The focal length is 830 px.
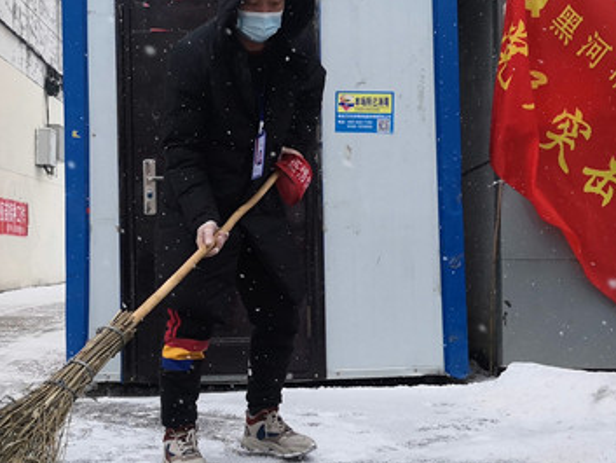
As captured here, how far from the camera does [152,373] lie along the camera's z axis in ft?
15.2

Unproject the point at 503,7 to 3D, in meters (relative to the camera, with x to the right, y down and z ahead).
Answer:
(1.14, -1.31, 4.93)

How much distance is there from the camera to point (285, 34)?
315 cm

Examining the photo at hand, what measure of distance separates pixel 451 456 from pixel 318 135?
2.09 metres

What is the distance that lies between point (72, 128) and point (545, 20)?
2.72 meters

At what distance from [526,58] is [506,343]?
1615mm

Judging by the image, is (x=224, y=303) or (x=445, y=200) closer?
(x=224, y=303)

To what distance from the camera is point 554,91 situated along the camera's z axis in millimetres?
4695

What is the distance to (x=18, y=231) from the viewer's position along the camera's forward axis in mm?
15827

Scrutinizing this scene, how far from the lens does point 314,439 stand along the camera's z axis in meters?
3.56

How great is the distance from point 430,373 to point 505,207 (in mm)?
1052

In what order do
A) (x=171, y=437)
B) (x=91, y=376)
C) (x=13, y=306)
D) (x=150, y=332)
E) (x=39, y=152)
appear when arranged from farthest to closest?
(x=39, y=152), (x=13, y=306), (x=150, y=332), (x=171, y=437), (x=91, y=376)

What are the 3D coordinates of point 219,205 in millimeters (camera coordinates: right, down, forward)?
(-332, -98, 3069)

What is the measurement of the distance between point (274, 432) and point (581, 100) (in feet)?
8.78

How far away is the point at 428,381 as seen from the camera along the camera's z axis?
4911 mm

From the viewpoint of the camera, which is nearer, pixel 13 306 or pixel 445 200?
pixel 445 200

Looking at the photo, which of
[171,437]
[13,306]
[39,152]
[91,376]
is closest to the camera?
[91,376]

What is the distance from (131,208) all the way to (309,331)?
1.22 meters

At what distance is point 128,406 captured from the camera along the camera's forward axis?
4272mm

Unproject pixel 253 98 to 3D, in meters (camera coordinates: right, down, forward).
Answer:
(-0.20, -0.49, 3.06)

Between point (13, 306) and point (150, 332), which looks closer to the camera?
point (150, 332)

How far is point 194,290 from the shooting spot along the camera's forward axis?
9.69ft

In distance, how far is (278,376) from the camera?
129 inches
